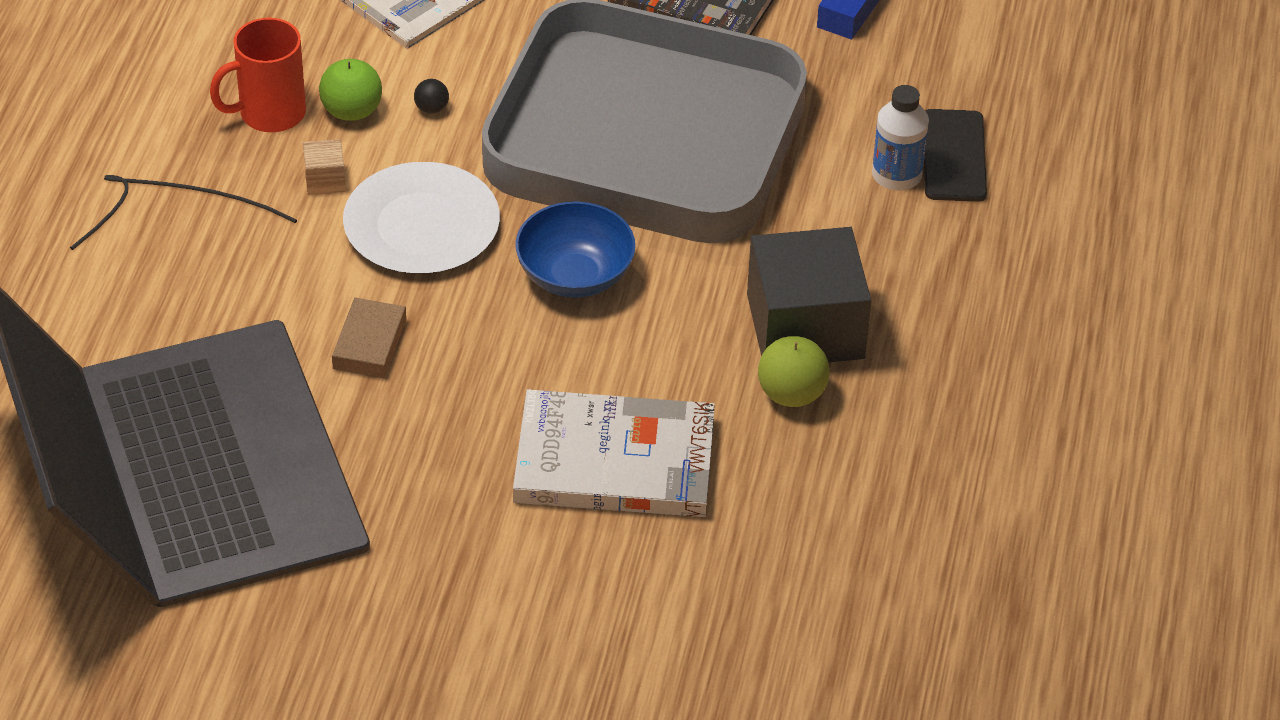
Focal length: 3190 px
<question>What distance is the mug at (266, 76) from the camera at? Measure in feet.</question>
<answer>11.6 ft</answer>
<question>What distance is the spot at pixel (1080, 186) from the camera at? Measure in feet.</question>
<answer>11.7 ft</answer>
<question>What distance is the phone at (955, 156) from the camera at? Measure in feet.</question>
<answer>11.7 ft</answer>
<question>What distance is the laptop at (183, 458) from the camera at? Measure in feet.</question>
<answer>10.7 ft</answer>
